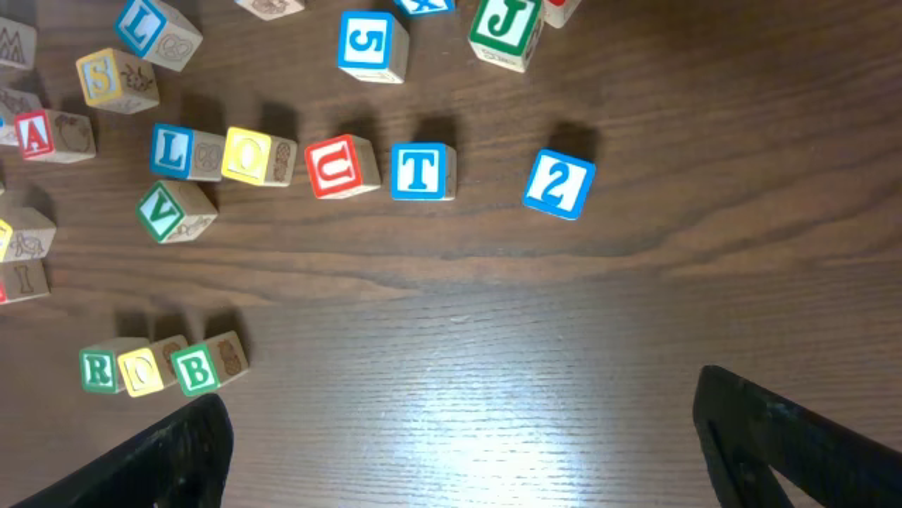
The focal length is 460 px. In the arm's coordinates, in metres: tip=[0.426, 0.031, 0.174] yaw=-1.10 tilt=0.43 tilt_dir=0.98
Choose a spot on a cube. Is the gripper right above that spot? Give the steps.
Cube: at (374, 43)
Where the gripper would land: (515, 294)
Error right in the picture ≈ -0.074 m
Error up in the picture ≈ 0.139 m
Picture right, in the arm's axes = (cos(yaw), sin(yaw)) = (cos(-1.10), sin(-1.10)) = (0.454, -0.891)
Picture up, in the arm's axes = (-sin(yaw), cos(yaw)) = (0.891, 0.454)
Move = error right · picture right + error up · picture up = -0.074 · (0.454, -0.891) + 0.139 · (0.891, 0.454) = (0.090, 0.129) m
Target = tip + move = (0.426, 0.031) + (0.090, 0.129) = (0.516, 0.160) m
Distance to move = √(0.090² + 0.129²) = 0.157 m
Lined up (within 0.02 m)? 0.157 ≥ 0.02, so no
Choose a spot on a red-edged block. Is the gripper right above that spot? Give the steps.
Red-edged block: at (343, 168)
Where the gripper would land: (515, 294)
Error right in the picture ≈ -0.094 m
Error up in the picture ≈ 0.073 m
Picture right, in the arm's axes = (cos(yaw), sin(yaw)) = (cos(-1.10), sin(-1.10)) = (0.454, -0.891)
Picture up, in the arm's axes = (-sin(yaw), cos(yaw)) = (0.891, 0.454)
Move = error right · picture right + error up · picture up = -0.094 · (0.454, -0.891) + 0.073 · (0.891, 0.454) = (0.022, 0.117) m
Target = tip + move = (0.426, 0.031) + (0.022, 0.117) = (0.448, 0.148) m
Distance to move = √(0.022² + 0.117²) = 0.119 m
Lined up (within 0.02 m)? 0.119 ≥ 0.02, so no
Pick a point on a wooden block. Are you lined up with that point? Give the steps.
Wooden block: at (117, 78)
Where the gripper would land: (515, 294)
Error right in the picture ≈ -0.245 m
Error up in the picture ≈ 0.133 m
Picture right, in the arm's axes = (cos(yaw), sin(yaw)) = (cos(-1.10), sin(-1.10)) = (0.454, -0.891)
Picture up, in the arm's axes = (-sin(yaw), cos(yaw)) = (0.891, 0.454)
Move = error right · picture right + error up · picture up = -0.245 · (0.454, -0.891) + 0.133 · (0.891, 0.454) = (0.007, 0.279) m
Target = tip + move = (0.426, 0.031) + (0.007, 0.279) = (0.433, 0.310) m
Distance to move = √(0.007² + 0.279²) = 0.279 m
Lined up (within 0.02 m)? 0.279 ≥ 0.02, so no
